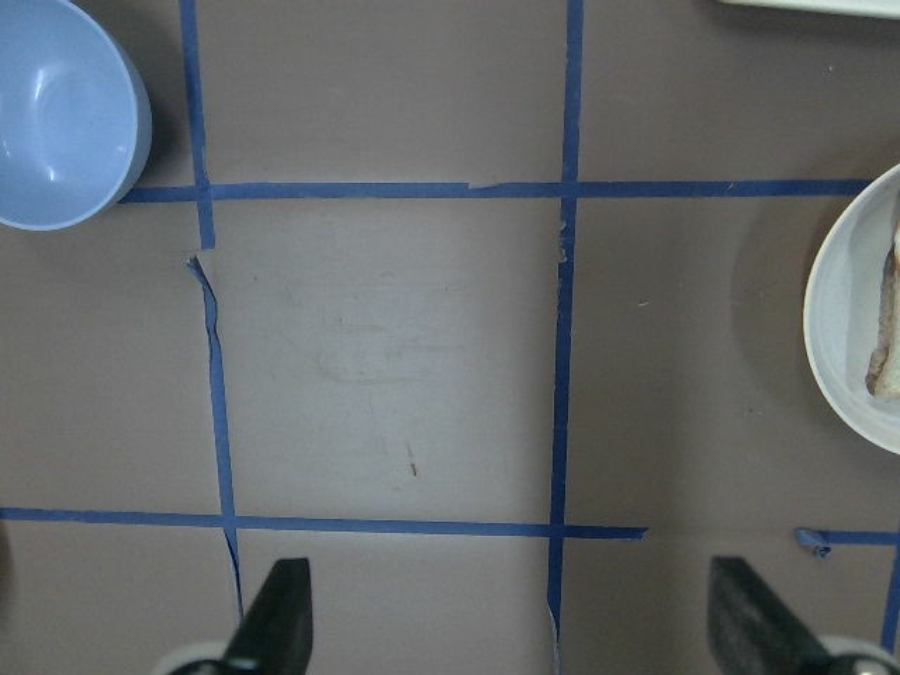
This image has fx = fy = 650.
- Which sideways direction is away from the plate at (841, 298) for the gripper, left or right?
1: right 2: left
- 2
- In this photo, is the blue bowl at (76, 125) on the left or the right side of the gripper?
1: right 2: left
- 2
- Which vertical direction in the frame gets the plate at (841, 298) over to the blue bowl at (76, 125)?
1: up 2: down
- 1
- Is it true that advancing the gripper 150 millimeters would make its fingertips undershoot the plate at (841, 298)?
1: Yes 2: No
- 1
